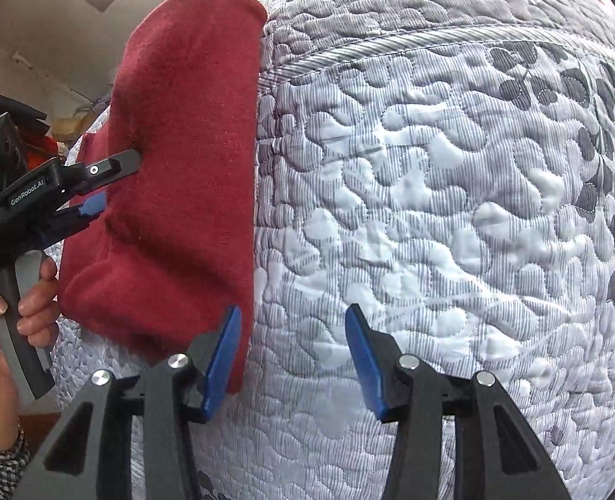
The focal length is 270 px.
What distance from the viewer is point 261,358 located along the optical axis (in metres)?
0.195

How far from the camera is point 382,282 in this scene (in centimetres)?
15.1

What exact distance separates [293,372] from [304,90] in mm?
204

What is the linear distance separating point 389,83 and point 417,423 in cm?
17.3

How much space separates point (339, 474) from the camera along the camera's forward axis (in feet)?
0.528

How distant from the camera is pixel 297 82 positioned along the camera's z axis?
0.168 metres

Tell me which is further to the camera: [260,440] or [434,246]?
[260,440]

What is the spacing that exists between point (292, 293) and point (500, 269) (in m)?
0.135

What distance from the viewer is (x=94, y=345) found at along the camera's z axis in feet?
0.877

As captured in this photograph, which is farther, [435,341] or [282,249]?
[282,249]

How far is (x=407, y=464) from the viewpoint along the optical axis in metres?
0.043

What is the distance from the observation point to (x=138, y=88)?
5.68 inches

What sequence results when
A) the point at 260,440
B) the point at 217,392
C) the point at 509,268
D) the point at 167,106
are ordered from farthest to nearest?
the point at 260,440 > the point at 167,106 > the point at 509,268 > the point at 217,392

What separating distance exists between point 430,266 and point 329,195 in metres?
0.075

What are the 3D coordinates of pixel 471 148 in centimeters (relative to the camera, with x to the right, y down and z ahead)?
(9.3, -5.6, 12.3)

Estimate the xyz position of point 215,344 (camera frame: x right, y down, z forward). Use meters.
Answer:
(-0.033, 0.035, 0.090)

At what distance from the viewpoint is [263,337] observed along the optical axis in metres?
0.194

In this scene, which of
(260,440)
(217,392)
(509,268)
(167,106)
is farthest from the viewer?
(260,440)

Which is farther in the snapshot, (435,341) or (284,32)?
(284,32)

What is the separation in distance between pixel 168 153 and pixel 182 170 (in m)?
0.019

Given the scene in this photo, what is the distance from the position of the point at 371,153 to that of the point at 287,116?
0.070 m

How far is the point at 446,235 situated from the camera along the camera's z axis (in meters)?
0.133

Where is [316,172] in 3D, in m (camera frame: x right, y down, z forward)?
(0.006, -0.050, 0.168)
